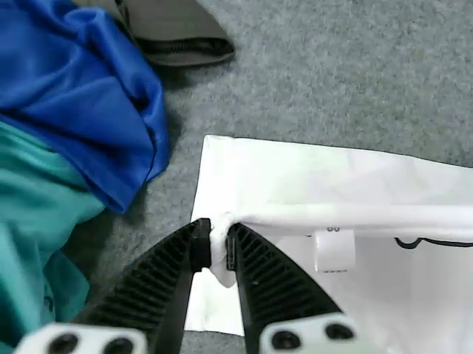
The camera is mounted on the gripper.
Depth-wise, of the dark shirt at (170, 30) and the blue shirt at (89, 97), the nearer is the blue shirt.
The small label at (334, 247) sits 5.5 inches from the camera.
Along the camera's viewing axis, point (286, 295) is 3.5 inches out.
Measured from the camera, point (164, 50) is 9.2 inches away.
From the camera's viewpoint, the farther of point (114, 193) and point (109, 339) is point (114, 193).
